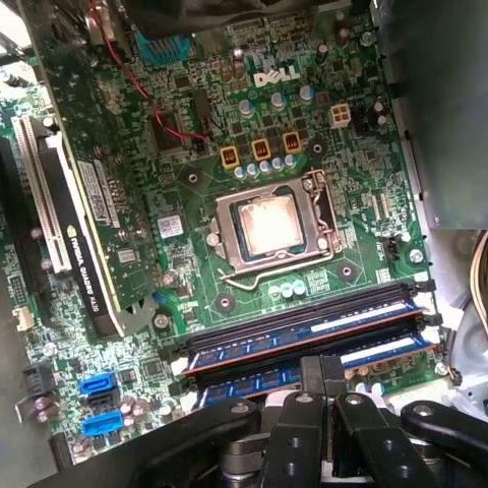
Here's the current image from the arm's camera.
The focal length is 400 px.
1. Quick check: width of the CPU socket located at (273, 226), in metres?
Roughly 0.051 m.
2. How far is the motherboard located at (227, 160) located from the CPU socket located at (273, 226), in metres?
That's roughly 0.046 m.
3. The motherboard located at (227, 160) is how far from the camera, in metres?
Its depth is about 0.230 m.
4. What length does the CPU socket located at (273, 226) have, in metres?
It's 0.074 m long.
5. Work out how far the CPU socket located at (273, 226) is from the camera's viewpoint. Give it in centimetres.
Roughly 23.4 cm from the viewpoint.
